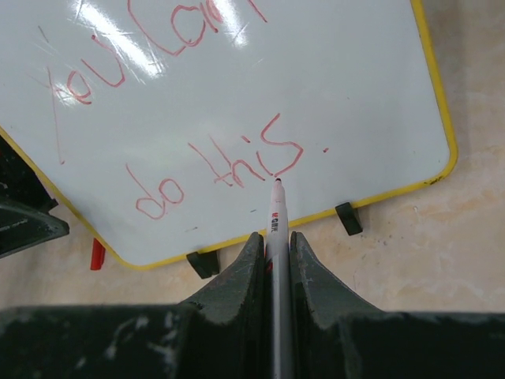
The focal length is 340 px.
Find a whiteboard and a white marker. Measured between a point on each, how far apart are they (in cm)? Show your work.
Whiteboard: pixel (167, 102), depth ~ 26.3 cm
White marker: pixel (276, 227), depth ~ 14.5 cm
Difference in the image plane ~ 12.2 cm
Depth difference = 26.3 - 14.5 = 11.8 cm
Straight-line distance = sqrt(difference in the image plane**2 + depth difference**2) = sqrt(12.2**2 + 11.8**2) = 17.0 cm
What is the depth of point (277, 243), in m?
0.129
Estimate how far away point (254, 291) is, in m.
0.084
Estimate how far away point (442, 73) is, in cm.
33.0
